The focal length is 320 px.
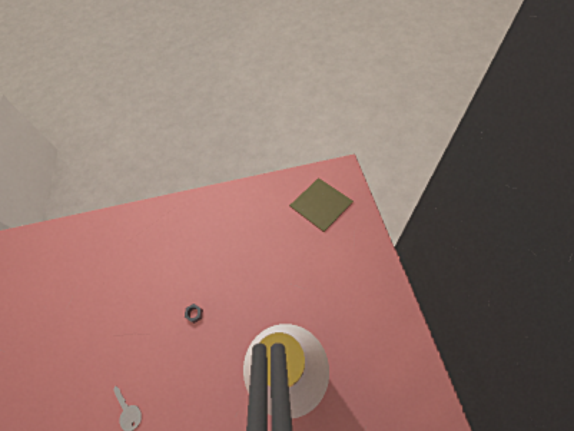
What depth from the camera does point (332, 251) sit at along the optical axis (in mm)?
419

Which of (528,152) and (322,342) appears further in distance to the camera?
(528,152)

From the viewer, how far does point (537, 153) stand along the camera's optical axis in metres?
0.384

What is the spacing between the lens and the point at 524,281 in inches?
17.52

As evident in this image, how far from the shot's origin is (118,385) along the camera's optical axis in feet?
1.149

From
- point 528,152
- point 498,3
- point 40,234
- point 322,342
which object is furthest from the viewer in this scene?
point 498,3

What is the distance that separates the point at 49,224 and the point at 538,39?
66.6 centimetres

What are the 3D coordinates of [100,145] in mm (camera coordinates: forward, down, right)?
(1683, -380, -1020)

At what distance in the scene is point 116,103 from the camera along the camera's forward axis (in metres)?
1.849

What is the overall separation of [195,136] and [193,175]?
10.16 inches

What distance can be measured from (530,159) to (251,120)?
1.452 m

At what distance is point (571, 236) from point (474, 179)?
16.0 cm

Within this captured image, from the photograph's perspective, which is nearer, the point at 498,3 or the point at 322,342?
the point at 322,342

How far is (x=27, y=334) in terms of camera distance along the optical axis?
1.264 feet

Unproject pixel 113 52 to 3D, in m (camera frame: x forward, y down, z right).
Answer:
(2.127, -1.112, -1.193)

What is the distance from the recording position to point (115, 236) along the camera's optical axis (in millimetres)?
450

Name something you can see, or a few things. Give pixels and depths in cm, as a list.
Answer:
- tile (321,204): 45.1 cm
- nut (189,310): 38.3 cm
- bottle (295,361): 18.4 cm
- key (128,413): 33.3 cm

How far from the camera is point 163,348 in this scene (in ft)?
1.208
